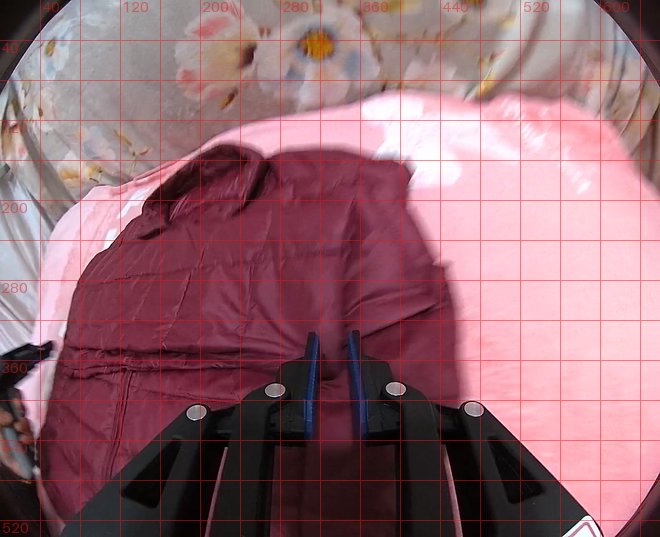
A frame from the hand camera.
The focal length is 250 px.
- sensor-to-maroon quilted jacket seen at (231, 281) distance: 7 inches
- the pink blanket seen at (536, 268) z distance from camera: 6 inches
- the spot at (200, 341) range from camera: 6 inches
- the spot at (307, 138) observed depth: 14 inches
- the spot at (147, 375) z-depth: 6 inches
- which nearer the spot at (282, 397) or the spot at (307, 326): the spot at (282, 397)
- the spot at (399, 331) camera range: 5 inches
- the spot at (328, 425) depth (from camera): 5 inches
